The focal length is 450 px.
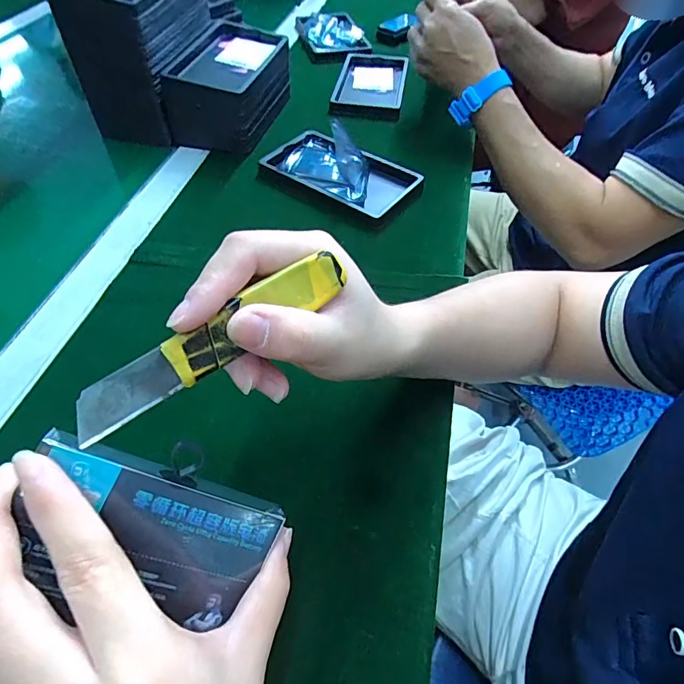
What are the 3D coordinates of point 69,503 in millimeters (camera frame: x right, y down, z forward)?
(-89, 53, 146)

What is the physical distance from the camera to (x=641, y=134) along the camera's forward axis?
48.0cm

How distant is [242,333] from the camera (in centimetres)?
16.3

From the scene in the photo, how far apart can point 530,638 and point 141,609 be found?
39.4cm

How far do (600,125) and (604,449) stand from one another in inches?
19.38

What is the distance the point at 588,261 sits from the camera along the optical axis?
48.6cm

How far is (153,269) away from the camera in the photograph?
0.401m

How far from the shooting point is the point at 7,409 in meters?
0.314

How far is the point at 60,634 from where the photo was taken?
13.4 centimetres

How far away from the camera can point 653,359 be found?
28.3 centimetres

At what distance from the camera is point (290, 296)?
0.182 metres

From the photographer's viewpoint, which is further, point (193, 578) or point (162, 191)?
point (162, 191)

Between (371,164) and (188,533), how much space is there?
0.422 meters

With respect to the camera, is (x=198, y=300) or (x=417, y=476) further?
(x=417, y=476)

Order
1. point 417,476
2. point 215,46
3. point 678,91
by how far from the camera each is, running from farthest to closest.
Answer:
point 215,46 → point 678,91 → point 417,476

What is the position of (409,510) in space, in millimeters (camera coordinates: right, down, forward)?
(41, 104, 277)

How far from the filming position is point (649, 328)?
0.280 metres

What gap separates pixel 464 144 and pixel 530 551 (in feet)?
1.492

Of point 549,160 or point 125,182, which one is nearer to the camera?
point 549,160

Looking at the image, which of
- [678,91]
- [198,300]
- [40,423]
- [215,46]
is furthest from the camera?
[215,46]

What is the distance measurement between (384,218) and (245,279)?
0.295m

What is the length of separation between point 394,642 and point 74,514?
0.180m

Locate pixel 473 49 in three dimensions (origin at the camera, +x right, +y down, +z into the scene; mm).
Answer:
(139, -310, 476)
